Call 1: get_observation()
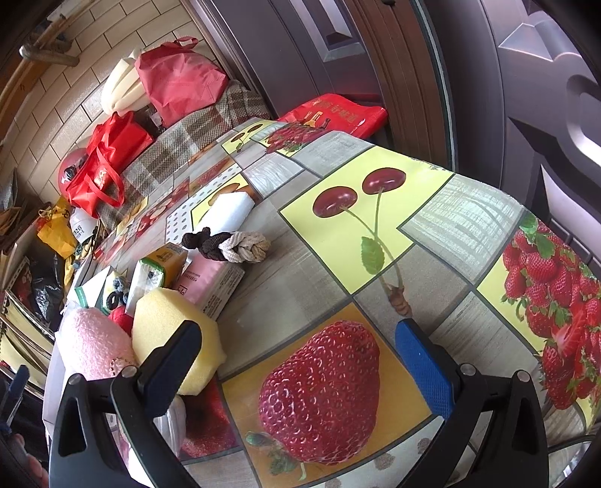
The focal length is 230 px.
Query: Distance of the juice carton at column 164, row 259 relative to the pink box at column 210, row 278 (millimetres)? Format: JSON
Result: {"answer_mm": 42}
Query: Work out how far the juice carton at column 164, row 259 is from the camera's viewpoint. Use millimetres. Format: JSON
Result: {"answer_mm": 156}
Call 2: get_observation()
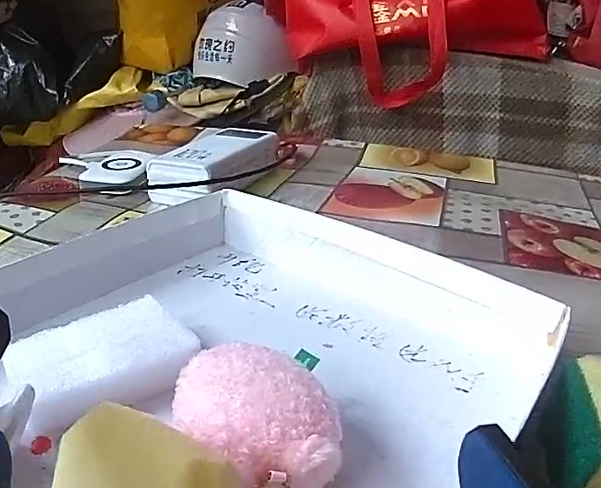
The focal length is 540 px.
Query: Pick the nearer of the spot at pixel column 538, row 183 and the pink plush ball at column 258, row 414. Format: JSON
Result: {"answer": "pink plush ball at column 258, row 414"}
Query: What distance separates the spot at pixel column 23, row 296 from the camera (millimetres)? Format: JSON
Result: {"answer_mm": 271}
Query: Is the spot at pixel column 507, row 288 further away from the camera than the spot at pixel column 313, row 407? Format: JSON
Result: {"answer": true}
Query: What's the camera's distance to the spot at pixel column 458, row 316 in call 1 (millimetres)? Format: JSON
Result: {"answer_mm": 93}
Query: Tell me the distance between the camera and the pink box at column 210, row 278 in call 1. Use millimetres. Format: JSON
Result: {"answer_mm": 156}
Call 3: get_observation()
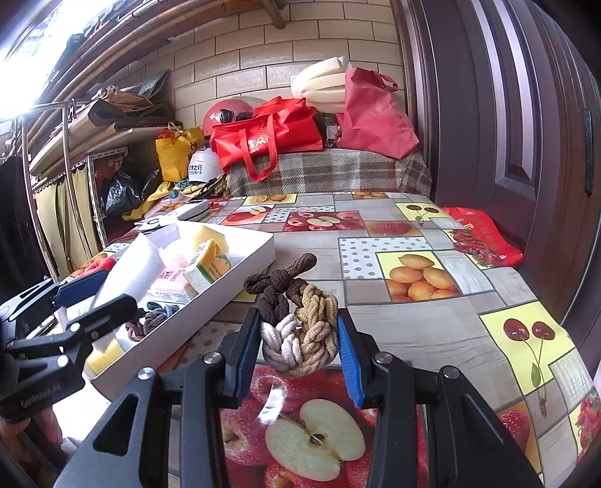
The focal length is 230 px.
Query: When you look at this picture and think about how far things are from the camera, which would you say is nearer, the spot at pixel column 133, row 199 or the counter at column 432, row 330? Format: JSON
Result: {"answer": "counter at column 432, row 330"}
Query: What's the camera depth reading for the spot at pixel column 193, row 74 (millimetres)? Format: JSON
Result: {"answer_mm": 875}
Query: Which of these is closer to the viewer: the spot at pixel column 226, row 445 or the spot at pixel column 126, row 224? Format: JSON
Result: {"answer": "spot at pixel column 226, row 445"}
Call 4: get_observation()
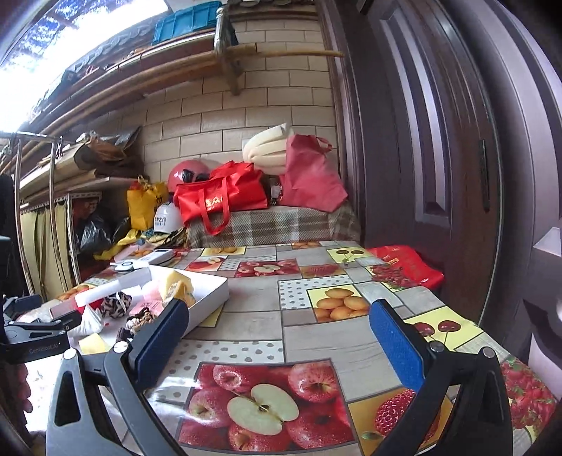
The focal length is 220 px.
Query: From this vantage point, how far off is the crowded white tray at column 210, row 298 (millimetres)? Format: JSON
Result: {"answer_mm": 337}
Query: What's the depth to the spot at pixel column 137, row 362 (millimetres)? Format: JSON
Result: {"answer_mm": 56}
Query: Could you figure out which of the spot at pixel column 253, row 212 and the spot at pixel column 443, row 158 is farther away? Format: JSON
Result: {"answer": "spot at pixel column 253, row 212"}
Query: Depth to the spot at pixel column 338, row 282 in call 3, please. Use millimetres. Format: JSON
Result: {"answer_mm": 290}
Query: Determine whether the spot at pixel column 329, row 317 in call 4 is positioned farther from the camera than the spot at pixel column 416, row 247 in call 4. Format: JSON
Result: {"answer": false}
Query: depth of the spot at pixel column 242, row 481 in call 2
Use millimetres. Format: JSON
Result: {"answer_mm": 155}
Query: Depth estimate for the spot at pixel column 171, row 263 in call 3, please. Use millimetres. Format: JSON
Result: {"answer_mm": 308}
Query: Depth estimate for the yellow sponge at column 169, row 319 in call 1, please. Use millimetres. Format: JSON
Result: {"answer_mm": 114}
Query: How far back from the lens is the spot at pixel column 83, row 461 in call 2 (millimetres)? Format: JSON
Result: {"answer_mm": 124}
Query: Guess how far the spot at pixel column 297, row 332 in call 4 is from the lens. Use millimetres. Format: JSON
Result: {"answer_mm": 293}
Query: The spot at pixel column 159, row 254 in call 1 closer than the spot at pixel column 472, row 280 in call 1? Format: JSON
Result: {"answer": false}
